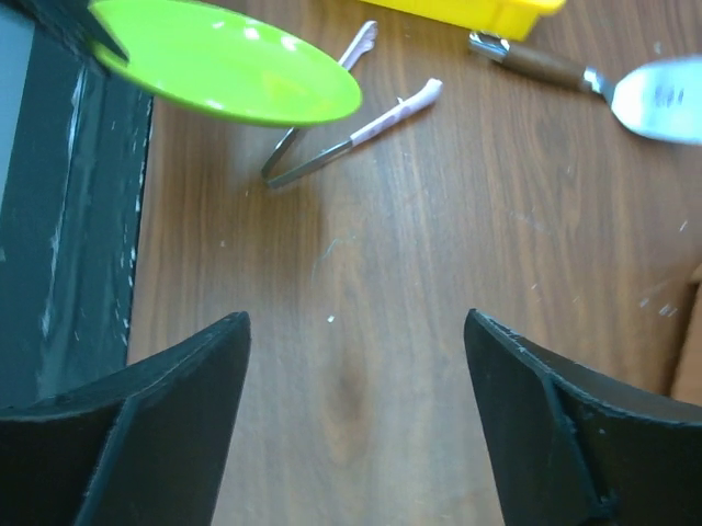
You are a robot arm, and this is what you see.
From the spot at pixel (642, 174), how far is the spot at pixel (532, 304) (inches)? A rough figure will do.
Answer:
I get 7 inches.
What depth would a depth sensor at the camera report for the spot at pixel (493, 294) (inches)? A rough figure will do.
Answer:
14 inches, roughly.
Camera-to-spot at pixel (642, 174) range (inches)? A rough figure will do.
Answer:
Maybe 16 inches.
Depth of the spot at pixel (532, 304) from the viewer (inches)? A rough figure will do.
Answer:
14 inches.
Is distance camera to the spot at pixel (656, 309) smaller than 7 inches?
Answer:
no
